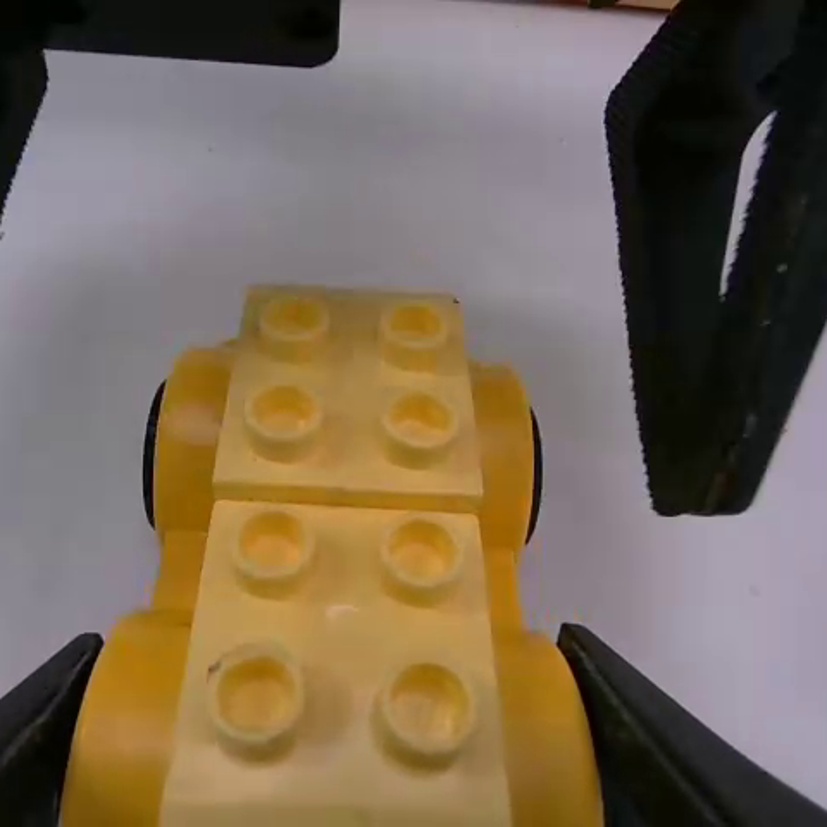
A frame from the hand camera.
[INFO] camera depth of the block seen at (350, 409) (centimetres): 8.6
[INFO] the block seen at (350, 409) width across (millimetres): 31
